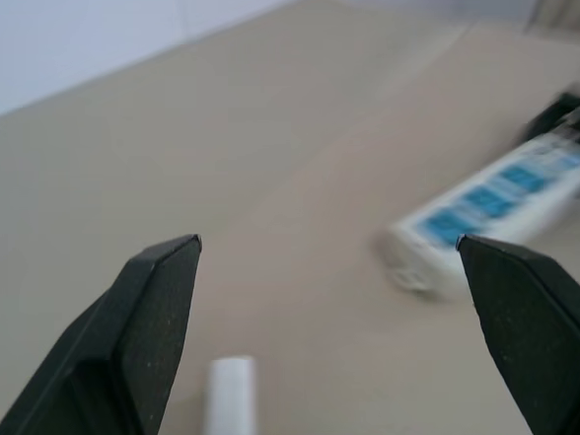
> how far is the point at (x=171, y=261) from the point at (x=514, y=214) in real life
about 28 centimetres
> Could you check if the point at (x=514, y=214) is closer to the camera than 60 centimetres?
yep
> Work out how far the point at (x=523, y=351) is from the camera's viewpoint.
about 7 centimetres
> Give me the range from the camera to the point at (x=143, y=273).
about 7 centimetres
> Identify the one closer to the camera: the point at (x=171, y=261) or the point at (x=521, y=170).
the point at (x=171, y=261)
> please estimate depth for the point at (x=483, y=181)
about 32 centimetres
